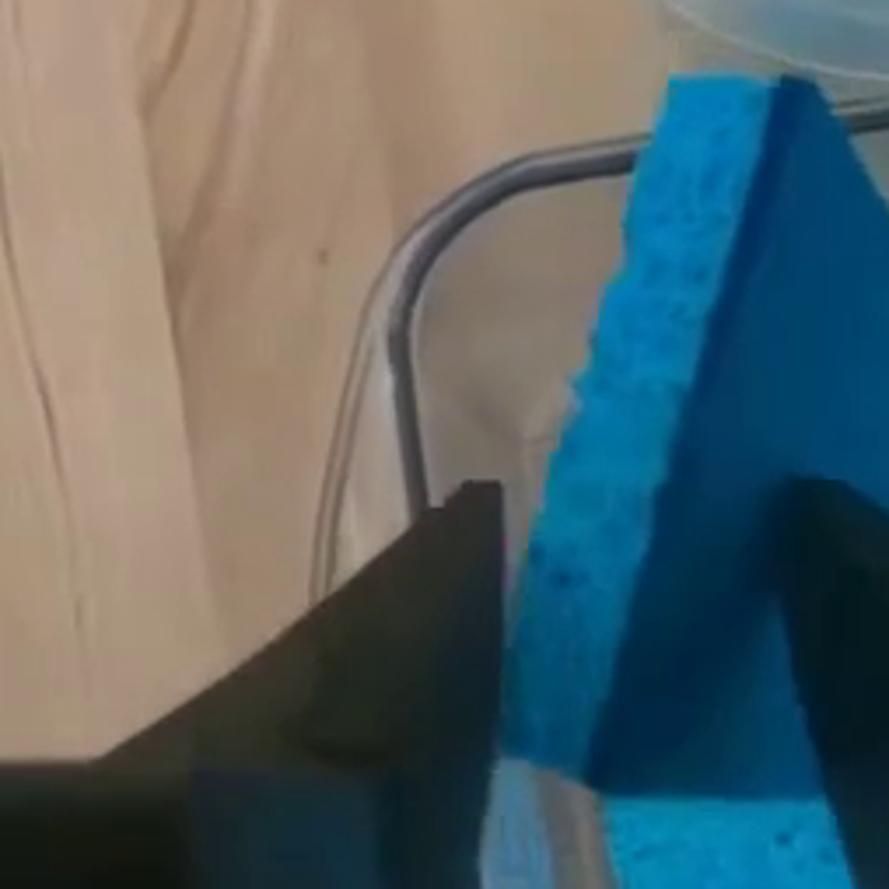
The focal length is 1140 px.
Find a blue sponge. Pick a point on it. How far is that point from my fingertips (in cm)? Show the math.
Where the fingertips would meet: pixel (656, 526), depth ≈ 10.9 cm
Blue sponge: pixel (778, 362), depth ≈ 10.5 cm
Ahead = object depth - fingertip depth = 10.5 - 10.9 = -0.4 cm
Right of the fingertips ≈ 1.1 cm
Down from the fingertips ≈ -1.6 cm
Distance = √(ahead² + right² + down²) = √((-0.4)² + 1.1² + (-1.6)²) = 2.0 cm
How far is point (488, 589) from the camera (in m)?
0.085
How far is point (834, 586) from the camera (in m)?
0.091
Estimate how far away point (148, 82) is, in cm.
22.8
